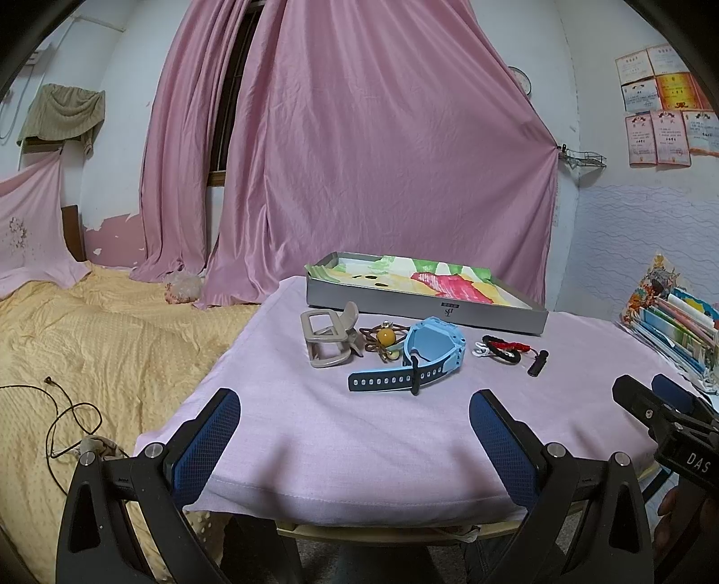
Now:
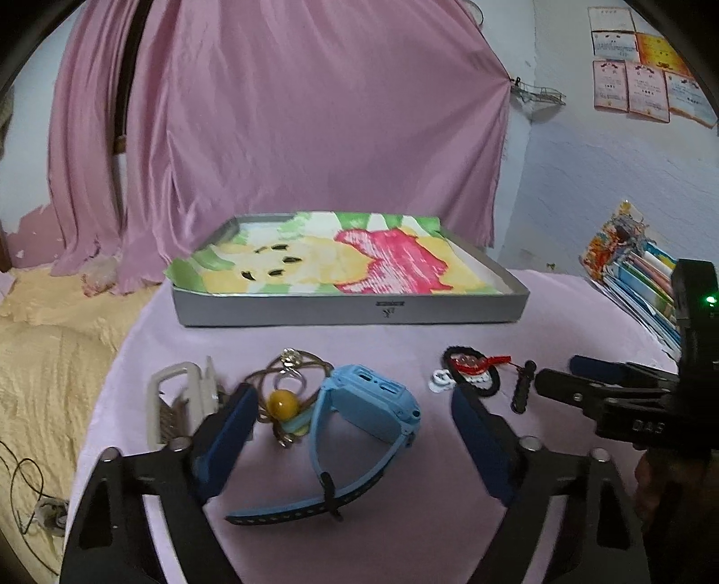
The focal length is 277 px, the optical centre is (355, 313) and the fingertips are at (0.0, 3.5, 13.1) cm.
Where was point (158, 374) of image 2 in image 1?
[308, 312]
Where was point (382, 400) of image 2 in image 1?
[445, 330]
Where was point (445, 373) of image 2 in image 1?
[482, 345]
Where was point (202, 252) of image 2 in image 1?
[318, 268]
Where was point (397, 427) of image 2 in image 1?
[452, 347]
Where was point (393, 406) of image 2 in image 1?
[451, 333]
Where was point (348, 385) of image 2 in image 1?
[426, 324]
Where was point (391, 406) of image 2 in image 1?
[450, 333]
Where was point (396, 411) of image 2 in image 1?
[452, 336]
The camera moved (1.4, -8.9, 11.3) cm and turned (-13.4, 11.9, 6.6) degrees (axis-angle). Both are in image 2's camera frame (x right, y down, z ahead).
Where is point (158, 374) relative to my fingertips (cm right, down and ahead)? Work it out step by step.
In image 1: (308, 312)
Lens distortion: too large to triangulate
Estimated depth ≈ 12.9 cm
Right of the camera ≈ -11.5 cm
Down from the camera ≈ 3.6 cm
Offset = (right, down, depth) − fingertips = (-11.5, 3.6, 12.9) − (0.0, 3.5, 13.1) = (-11.5, 0.1, -0.2) cm
Between the fingers? no
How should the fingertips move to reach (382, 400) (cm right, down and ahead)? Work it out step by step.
In image 1: (445, 330)
Lens distortion: small
Corrected for the turn = (445, 330) rotated by (13.4, -11.9, -6.6) degrees = (383, 258)
Shift in y = 258 − 400 = -142 px
Pixels from centre = 258 − 313 = -55 px
Depth = (focal length × move down − pixels from centre × move ahead) / shift = (277 × (-8.9) − (-55) × 11.3) / (-142) = (-2465.3 − (-621.5)) / (-142) = -1843.8 / (-142) = 13.0 cm
Right of the camera = (x − centre x) × depth / focal length = (382 − 355) × 13.0 / 277 = 1.3 cm
Down from the camera = (y − centre y) × depth / focal length = (400 − 313) × 13.0 / 277 = 4.1 cm
Offset = (right, down, depth) − fingertips = (1.3, 4.1, 13.0) − (0.0, 3.5, 13.1) = (1.3, 0.6, -0.1) cm
Between the fingers? yes
